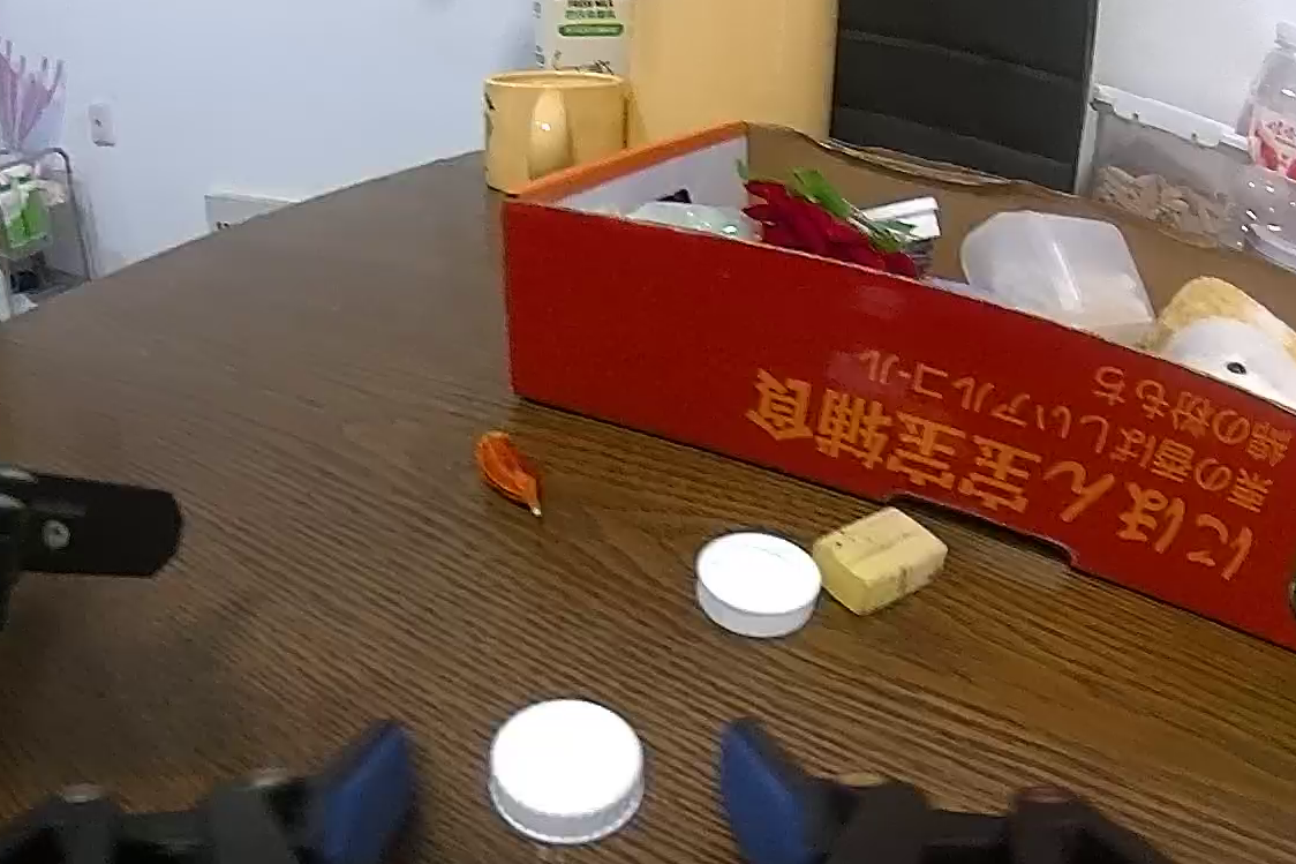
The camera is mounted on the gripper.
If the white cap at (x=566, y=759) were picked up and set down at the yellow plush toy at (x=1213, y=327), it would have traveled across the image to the right.
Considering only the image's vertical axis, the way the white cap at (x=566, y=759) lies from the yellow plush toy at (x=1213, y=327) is down.
